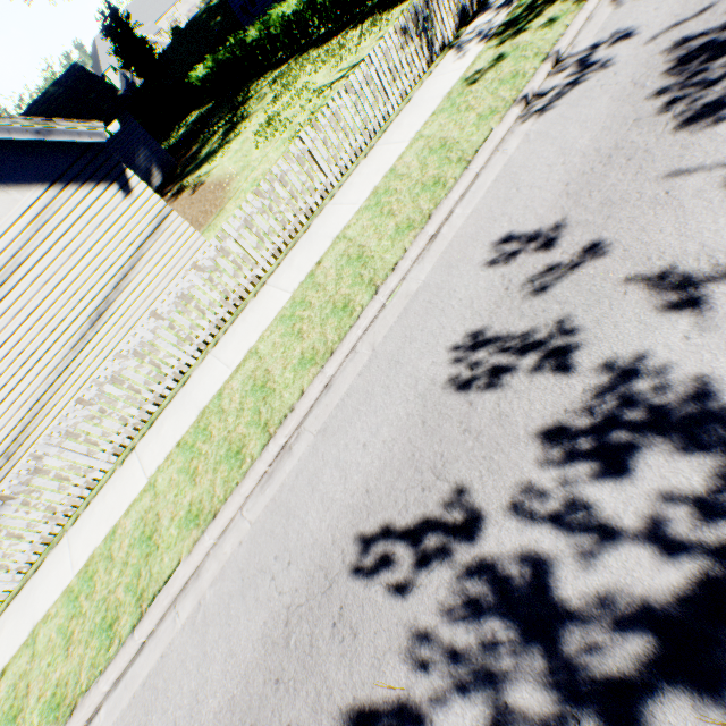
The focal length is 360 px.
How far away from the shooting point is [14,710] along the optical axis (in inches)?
192

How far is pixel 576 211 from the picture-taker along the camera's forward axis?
174 inches

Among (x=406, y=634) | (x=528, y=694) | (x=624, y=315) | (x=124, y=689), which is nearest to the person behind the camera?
(x=528, y=694)

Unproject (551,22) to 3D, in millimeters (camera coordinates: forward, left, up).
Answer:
(6883, -3581, 6463)

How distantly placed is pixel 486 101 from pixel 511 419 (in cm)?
622

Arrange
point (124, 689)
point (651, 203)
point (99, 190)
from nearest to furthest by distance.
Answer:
point (651, 203)
point (124, 689)
point (99, 190)

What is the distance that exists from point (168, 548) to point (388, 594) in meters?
3.34

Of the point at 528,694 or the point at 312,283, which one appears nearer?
the point at 528,694

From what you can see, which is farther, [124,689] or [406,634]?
[124,689]

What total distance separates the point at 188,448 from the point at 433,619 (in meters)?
4.52

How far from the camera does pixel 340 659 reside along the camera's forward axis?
3223 millimetres

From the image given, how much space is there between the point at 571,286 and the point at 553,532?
2.53m

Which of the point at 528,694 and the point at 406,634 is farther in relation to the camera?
the point at 406,634

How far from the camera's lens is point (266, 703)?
3361 mm

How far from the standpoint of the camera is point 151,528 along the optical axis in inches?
211

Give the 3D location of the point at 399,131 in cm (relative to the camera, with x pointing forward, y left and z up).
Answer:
(789, -80, 505)

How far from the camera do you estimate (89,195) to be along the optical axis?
307 inches

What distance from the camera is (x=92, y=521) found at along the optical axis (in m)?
6.28

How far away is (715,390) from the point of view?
2.82m

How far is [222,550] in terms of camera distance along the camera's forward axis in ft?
15.0

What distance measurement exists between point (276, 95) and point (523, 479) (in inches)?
776

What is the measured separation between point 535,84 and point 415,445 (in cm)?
645

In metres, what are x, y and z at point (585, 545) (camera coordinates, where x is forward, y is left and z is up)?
(2.75, -1.69, -1.38)
